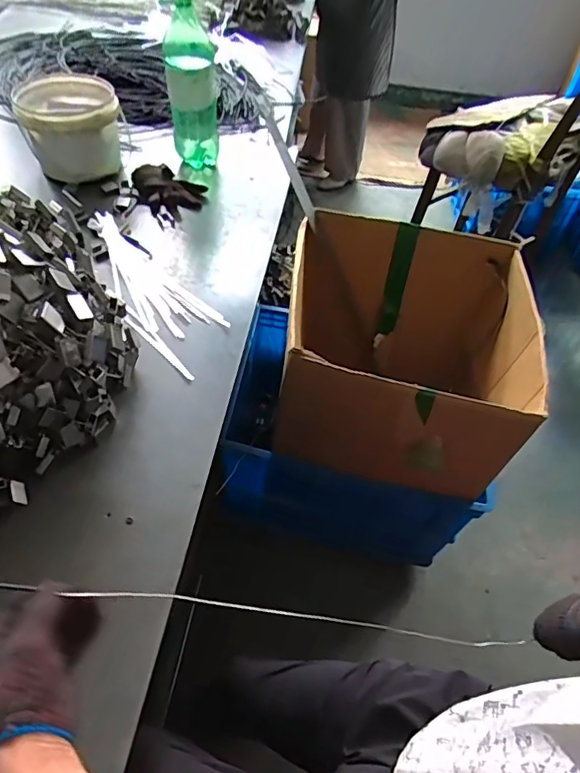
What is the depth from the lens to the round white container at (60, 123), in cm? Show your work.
Opposite edges: (11, 109), (120, 109)
Physical size parallel to the image plane ≈ 24.4 cm
Size in pixels = 120 - 11 = 109 px
Focal length ≈ 520 px
Distance = focal length * physical size / size in pixels = 520 * 24.4 / 109 = 116.4 cm
